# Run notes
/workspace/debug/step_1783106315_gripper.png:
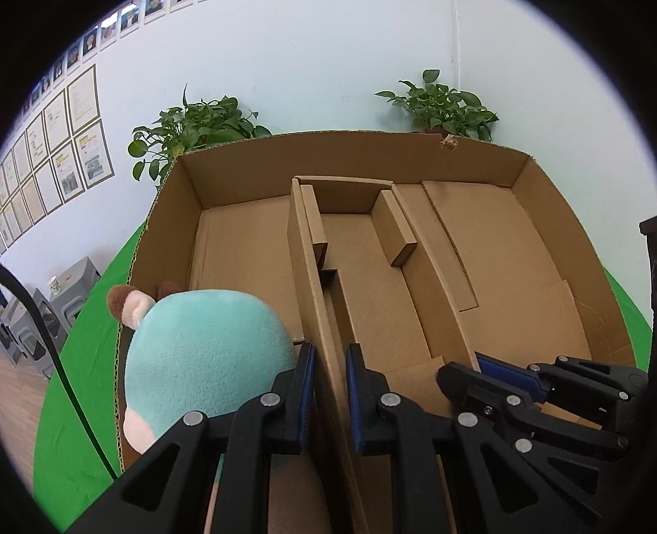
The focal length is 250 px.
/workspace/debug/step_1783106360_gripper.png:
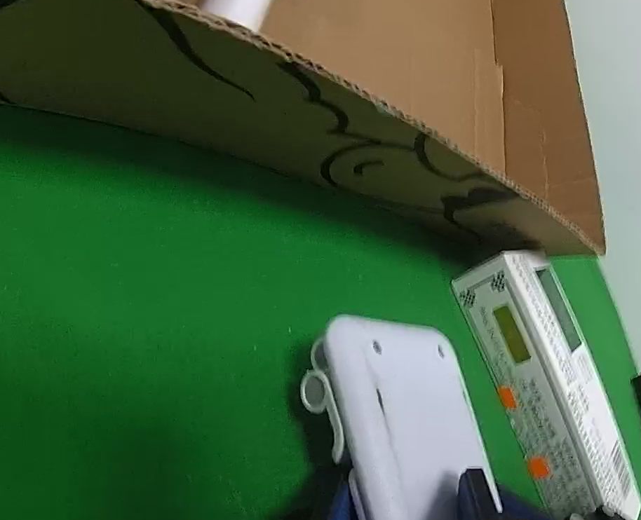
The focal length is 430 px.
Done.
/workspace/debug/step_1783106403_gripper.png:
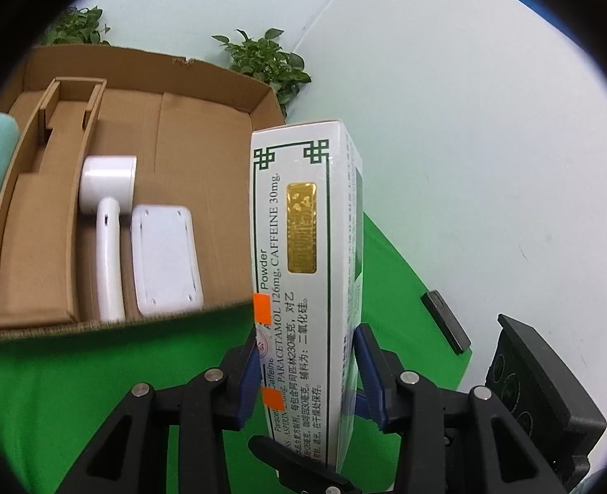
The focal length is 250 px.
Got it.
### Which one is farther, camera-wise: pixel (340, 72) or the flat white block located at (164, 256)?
pixel (340, 72)

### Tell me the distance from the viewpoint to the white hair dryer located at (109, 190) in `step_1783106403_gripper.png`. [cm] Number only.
17.5

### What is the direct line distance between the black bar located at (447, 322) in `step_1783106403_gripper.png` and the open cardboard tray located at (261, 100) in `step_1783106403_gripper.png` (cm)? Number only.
60.1

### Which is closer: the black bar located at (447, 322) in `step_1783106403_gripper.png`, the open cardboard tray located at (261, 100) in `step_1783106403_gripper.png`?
open cardboard tray

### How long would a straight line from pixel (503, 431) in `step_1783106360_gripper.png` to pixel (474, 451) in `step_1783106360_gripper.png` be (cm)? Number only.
7.3

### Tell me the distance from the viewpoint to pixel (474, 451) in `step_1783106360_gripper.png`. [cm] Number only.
12.6

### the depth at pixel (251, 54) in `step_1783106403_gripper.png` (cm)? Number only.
81.3

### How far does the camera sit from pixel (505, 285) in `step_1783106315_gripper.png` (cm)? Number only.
22.1

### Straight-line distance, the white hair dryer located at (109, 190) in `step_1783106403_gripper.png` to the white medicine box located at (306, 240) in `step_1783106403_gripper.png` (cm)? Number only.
20.2

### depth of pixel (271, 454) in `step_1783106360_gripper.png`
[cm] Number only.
11.4

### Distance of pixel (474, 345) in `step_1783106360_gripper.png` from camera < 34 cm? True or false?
True

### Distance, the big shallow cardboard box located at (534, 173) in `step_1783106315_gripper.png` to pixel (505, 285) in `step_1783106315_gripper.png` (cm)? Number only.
19.9

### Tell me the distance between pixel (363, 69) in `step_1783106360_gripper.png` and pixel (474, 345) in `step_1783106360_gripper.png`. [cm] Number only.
15.6

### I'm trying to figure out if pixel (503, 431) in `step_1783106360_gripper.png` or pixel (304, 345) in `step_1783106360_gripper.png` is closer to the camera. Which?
pixel (304, 345) in `step_1783106360_gripper.png`

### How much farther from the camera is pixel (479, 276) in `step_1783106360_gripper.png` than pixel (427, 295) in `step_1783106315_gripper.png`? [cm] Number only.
4.7

